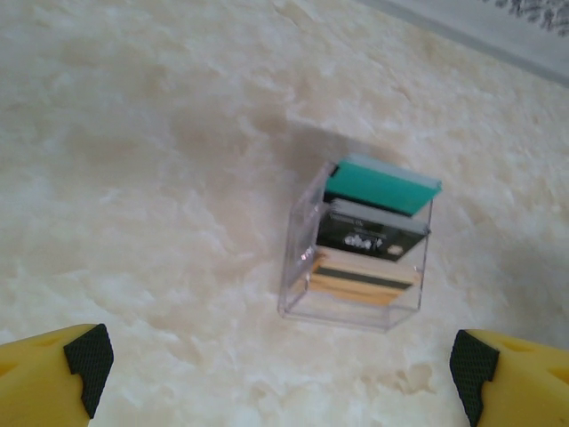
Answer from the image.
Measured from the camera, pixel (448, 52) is 18.1 inches away.
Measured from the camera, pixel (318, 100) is 14.4 inches away.
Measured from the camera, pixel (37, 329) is 9.2 inches away.
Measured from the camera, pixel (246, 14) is 14.4 inches away.
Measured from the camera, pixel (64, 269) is 9.8 inches away.
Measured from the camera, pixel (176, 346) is 10.2 inches away.
